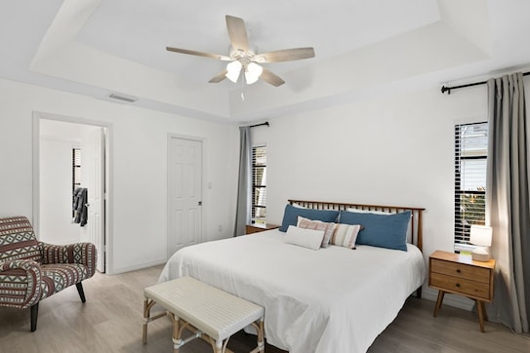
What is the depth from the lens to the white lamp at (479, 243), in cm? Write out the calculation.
Opposite edges: (481, 225), (479, 261)
Physical span across the view ≈ 35.3 cm
Apparent span = √((481 − 479)² + (261 − 225)²) = 36 px
Focal length ≈ 270 px
Depth = focal length × physical span ÷ apparent span = 270 × 35.3 ÷ 36 = 264.8 cm
